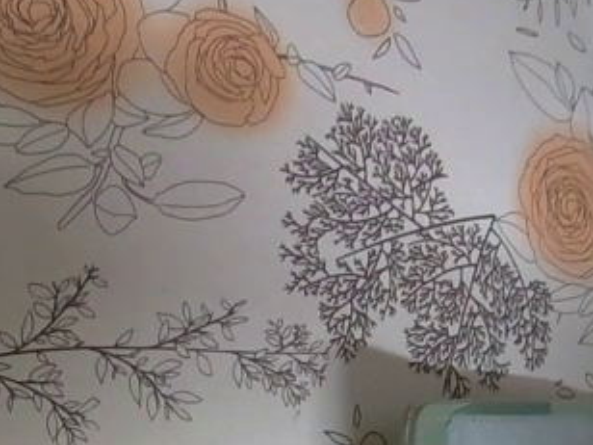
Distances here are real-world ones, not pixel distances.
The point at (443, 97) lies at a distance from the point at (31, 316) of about 12 centimetres.
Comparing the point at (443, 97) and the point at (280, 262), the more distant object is the point at (443, 97).
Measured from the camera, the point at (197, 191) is 16 centimetres away.
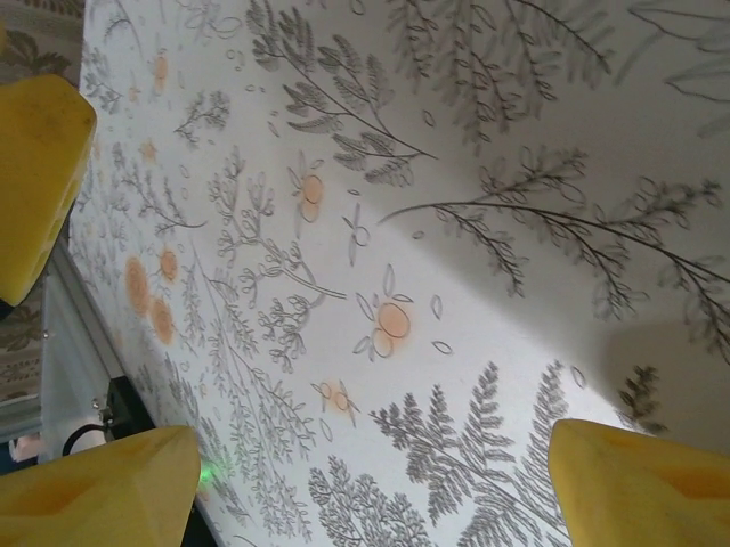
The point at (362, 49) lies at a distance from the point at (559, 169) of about 8 centimetres.
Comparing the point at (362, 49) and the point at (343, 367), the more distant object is the point at (343, 367).
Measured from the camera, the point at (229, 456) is 23 centimetres away.
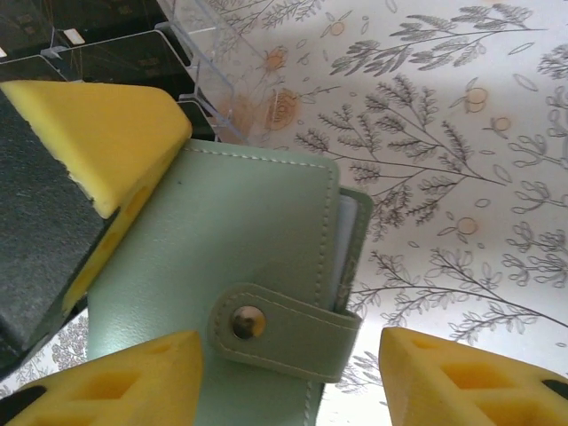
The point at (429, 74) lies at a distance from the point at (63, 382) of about 21 centimetres.
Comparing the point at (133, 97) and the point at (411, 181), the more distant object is the point at (411, 181).
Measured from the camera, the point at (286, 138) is 23 centimetres away.
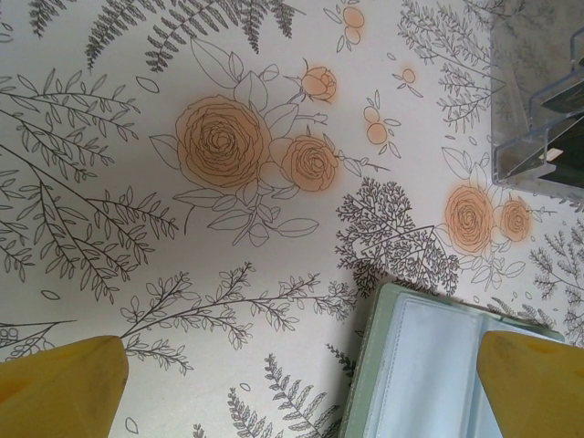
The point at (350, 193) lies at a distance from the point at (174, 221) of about 8 centimetres.
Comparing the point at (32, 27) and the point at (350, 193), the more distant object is the point at (350, 193).
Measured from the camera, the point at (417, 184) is 19 centimetres away.
